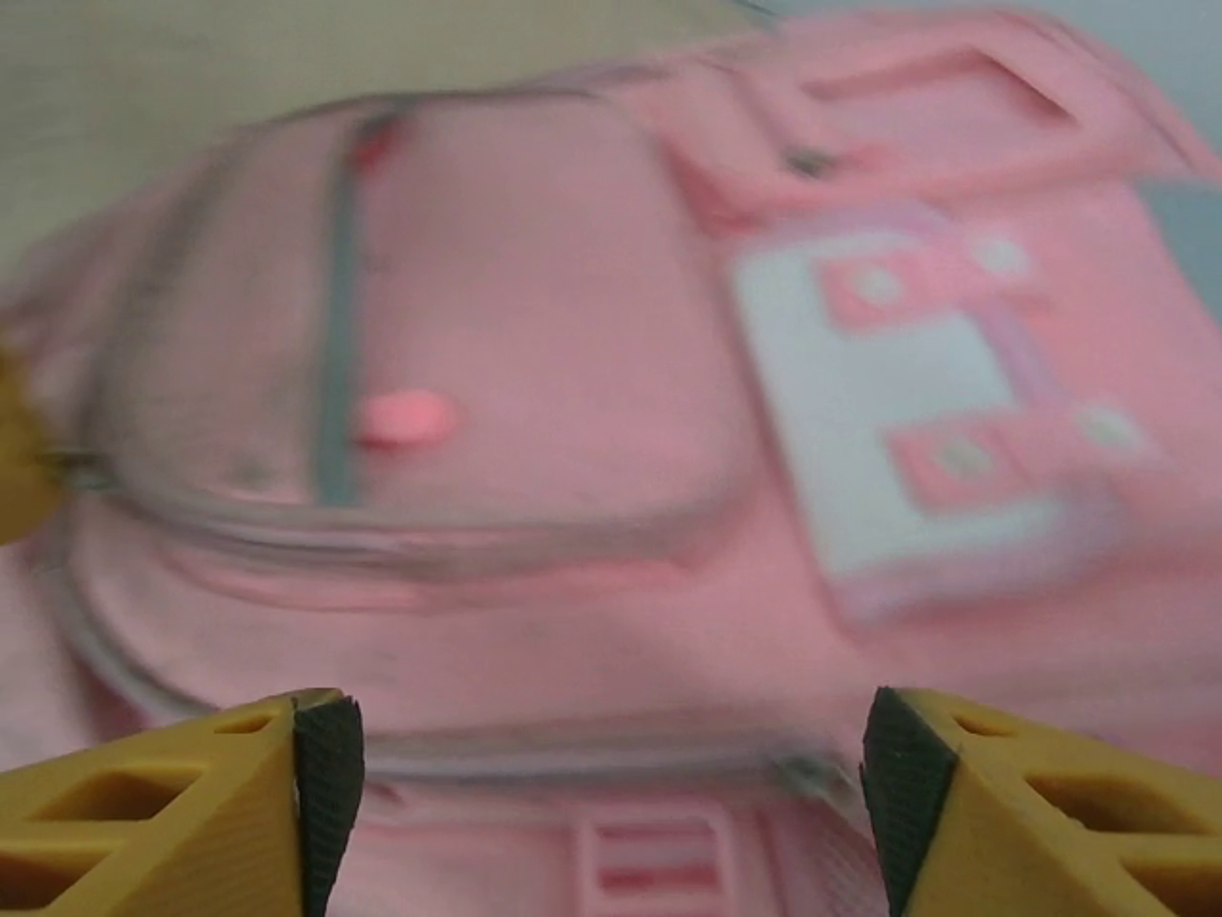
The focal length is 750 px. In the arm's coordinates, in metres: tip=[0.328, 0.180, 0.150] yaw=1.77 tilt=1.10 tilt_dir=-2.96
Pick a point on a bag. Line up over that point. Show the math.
Bag: at (573, 383)
Going straight down, the gripper lands at: (600, 843)
Error right in the picture: about -0.008 m
Error up in the picture: about 0.105 m
Picture right, in the arm's axes = (cos(yaw), sin(yaw)) = (cos(1.77), sin(1.77)) = (-0.198, 0.980)
Picture up, in the arm's axes = (-sin(yaw), cos(yaw)) = (-0.980, -0.198)
Move = error right * picture right + error up * picture up = -0.008 * (-0.198, 0.980) + 0.105 * (-0.980, -0.198) = (-0.101, -0.029) m
New position = tip + move = (0.328, 0.180) + (-0.101, -0.029) = (0.227, 0.151) m
Length of the move = sqrt((-0.101)^2 + (-0.029)^2) = 0.105 m
Already lined up (within 0.02 m)? 0.105 >= 0.02, so no
